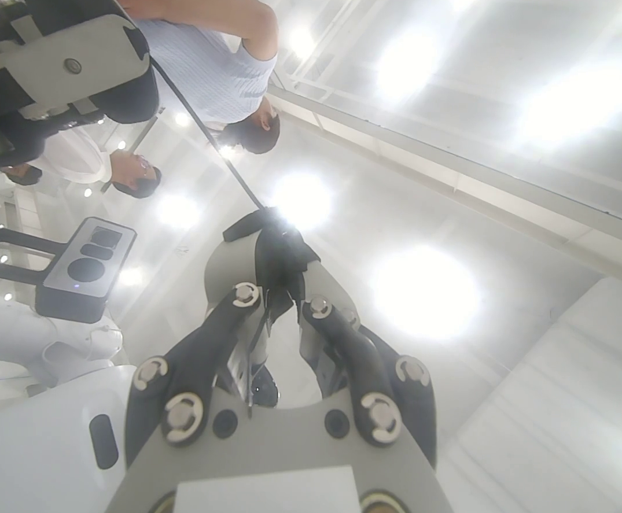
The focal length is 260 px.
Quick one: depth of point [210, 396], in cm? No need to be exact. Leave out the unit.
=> 7
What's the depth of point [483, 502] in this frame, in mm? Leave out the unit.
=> 4137
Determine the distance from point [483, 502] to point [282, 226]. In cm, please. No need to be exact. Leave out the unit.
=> 582
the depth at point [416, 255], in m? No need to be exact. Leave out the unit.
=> 4.97
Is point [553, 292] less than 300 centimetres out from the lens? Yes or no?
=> no
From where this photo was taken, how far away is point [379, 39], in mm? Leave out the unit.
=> 4692
